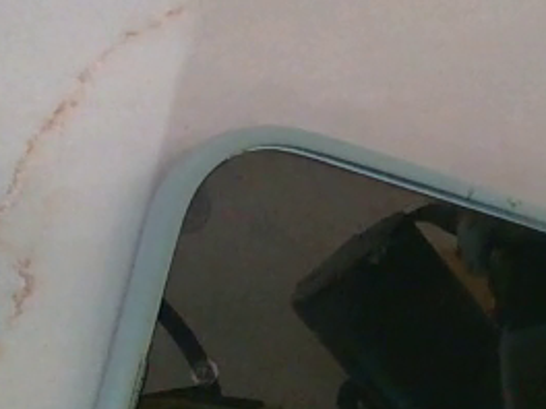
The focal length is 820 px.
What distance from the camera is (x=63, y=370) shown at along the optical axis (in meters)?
0.096

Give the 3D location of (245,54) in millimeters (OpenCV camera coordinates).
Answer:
(-4, -20, 108)

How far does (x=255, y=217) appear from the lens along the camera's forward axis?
0.341 ft

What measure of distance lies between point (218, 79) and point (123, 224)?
0.074ft

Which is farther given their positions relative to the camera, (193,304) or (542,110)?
(542,110)

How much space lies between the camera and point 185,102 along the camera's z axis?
10.4cm

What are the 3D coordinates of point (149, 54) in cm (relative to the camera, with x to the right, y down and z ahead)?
(-1.5, -1.9, 10.3)

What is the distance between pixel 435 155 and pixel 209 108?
1.37 inches

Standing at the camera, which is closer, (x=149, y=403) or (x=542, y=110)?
(x=149, y=403)

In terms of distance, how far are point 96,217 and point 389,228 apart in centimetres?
4.0

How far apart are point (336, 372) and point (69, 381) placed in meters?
0.034

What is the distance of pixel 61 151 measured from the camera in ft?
0.320

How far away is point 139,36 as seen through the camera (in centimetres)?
10.2

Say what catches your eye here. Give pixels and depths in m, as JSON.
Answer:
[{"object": "phone", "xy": [495, 370], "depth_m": 0.117}]

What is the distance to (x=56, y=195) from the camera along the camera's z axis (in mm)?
97

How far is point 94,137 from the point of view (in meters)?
0.099

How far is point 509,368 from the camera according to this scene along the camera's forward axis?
11.8 cm

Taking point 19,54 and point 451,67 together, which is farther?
point 451,67
